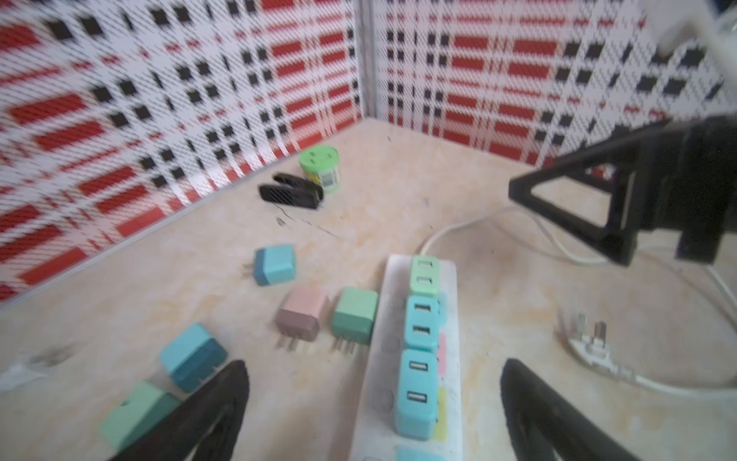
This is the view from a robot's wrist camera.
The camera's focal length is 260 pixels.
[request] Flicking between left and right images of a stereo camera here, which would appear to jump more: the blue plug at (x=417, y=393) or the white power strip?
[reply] The blue plug.
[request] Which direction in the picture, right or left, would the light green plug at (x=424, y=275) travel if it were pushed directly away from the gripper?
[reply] Right.
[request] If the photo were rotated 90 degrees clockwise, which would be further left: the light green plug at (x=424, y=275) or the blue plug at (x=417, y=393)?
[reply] The blue plug.
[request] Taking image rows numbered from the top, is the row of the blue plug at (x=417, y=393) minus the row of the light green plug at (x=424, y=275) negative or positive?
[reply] Positive.
